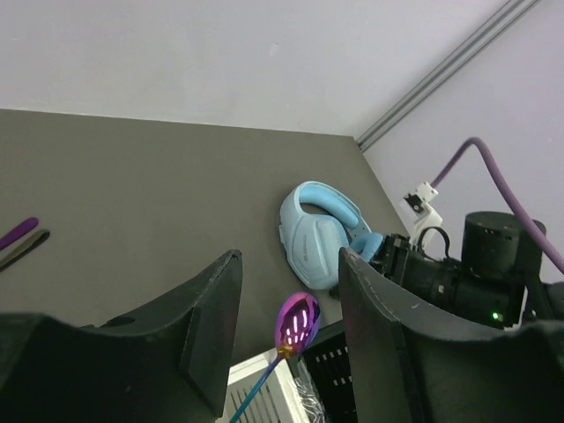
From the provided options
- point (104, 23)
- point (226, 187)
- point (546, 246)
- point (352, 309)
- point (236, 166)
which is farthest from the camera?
point (236, 166)

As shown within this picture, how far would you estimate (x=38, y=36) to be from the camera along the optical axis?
0.350 meters

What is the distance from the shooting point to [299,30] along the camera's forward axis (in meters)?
0.489

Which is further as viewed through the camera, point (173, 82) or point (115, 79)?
point (173, 82)

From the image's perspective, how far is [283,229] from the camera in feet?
1.803

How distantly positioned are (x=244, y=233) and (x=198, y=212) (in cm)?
7.4

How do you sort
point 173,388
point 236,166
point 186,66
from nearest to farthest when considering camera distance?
point 173,388, point 186,66, point 236,166

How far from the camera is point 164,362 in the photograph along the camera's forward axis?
2.37 inches

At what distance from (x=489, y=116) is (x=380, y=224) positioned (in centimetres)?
30.7

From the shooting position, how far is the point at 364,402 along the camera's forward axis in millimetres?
95

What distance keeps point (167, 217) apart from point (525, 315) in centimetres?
41.6

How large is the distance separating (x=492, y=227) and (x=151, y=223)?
1.258 ft

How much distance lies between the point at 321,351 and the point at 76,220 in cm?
31.0

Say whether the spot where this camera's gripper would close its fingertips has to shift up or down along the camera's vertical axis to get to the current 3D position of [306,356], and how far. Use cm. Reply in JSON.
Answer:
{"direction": "down", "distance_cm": 11.3}

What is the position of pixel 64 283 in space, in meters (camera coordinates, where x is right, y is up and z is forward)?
(-0.226, -0.073, 0.347)

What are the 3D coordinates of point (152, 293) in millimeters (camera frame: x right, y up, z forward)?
(-154, -93, 392)

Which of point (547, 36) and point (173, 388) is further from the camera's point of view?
point (547, 36)

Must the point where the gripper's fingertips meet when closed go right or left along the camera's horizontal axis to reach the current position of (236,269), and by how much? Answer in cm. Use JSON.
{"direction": "left", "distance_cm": 2.0}

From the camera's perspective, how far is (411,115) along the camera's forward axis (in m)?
0.807

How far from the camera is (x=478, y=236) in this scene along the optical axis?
13.13 inches

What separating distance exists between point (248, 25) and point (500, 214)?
37.5cm

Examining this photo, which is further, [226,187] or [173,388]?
[226,187]

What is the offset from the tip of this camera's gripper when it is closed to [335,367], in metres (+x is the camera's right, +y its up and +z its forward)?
(0.052, -0.151, 0.224)

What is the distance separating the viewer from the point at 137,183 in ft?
1.483

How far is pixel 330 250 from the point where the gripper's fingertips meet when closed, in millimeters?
342

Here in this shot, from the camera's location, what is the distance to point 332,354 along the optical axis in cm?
37.8

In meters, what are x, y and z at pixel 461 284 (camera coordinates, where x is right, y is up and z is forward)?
(0.185, -0.076, 0.362)
